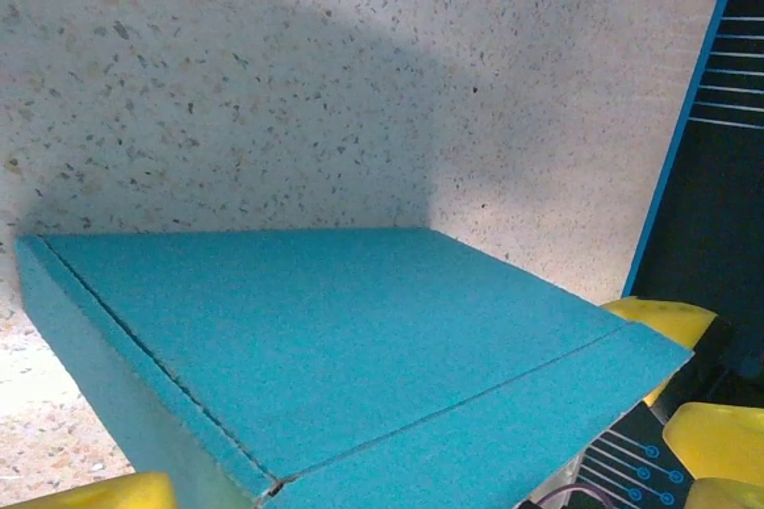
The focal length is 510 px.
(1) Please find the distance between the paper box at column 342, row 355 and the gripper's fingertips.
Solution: Approximately 5.6 cm
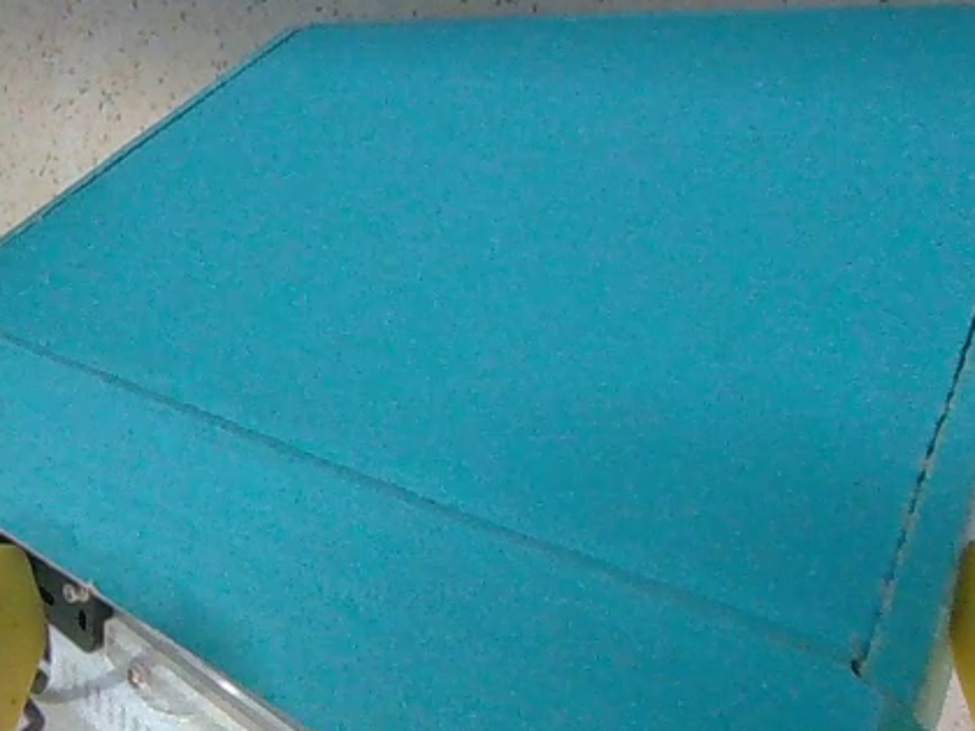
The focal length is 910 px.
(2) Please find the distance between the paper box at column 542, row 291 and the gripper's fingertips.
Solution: Approximately 4.8 cm
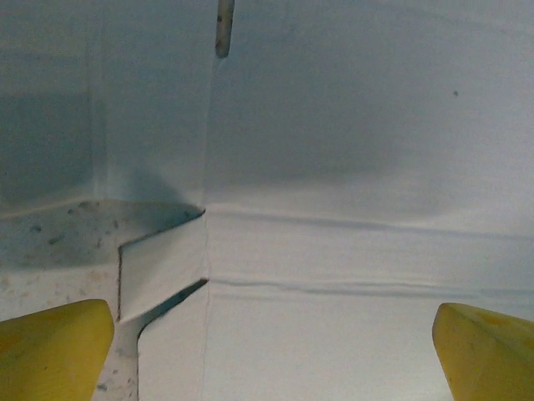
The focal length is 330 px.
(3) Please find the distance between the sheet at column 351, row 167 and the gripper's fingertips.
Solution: Approximately 5.4 cm
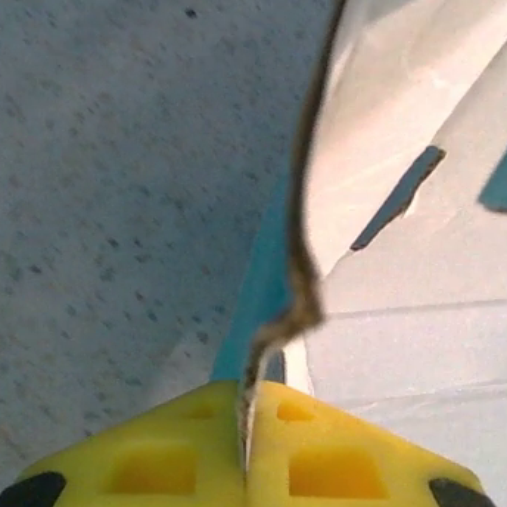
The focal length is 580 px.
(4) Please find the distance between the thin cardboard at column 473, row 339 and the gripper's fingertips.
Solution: Approximately 10.9 cm
